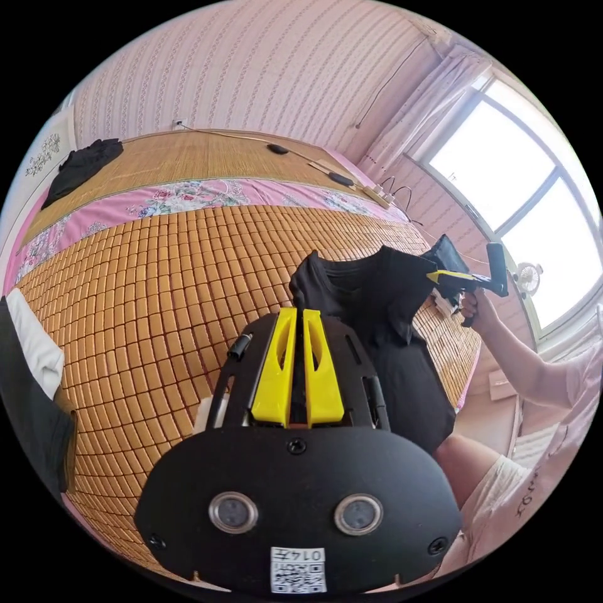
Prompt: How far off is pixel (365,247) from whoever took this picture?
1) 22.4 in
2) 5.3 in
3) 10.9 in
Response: 1) 22.4 in

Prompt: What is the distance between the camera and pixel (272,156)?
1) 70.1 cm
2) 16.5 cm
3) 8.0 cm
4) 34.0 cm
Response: 1) 70.1 cm

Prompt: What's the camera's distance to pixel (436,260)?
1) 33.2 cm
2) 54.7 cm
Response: 2) 54.7 cm

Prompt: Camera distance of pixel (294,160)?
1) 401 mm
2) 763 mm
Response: 2) 763 mm

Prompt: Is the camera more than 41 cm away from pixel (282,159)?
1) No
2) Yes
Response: 2) Yes

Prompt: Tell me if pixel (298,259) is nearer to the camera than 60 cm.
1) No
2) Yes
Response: 2) Yes

